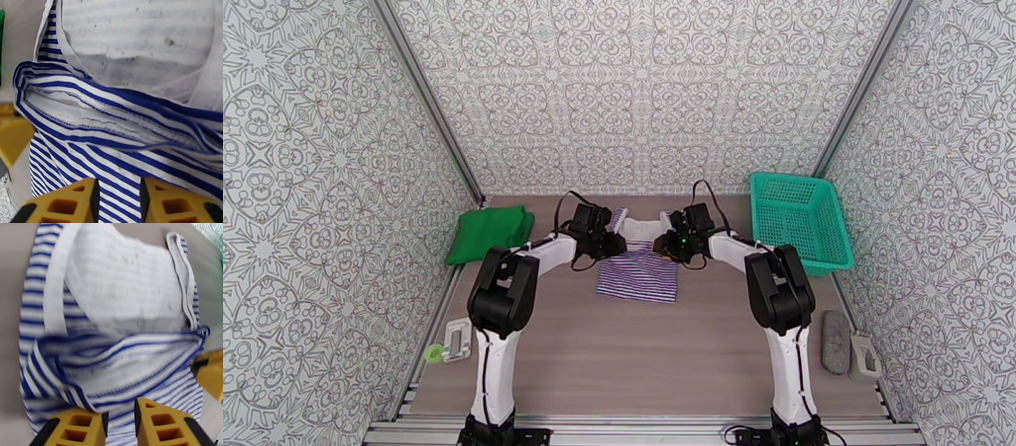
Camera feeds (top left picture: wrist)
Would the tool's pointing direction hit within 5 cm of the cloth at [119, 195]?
Yes

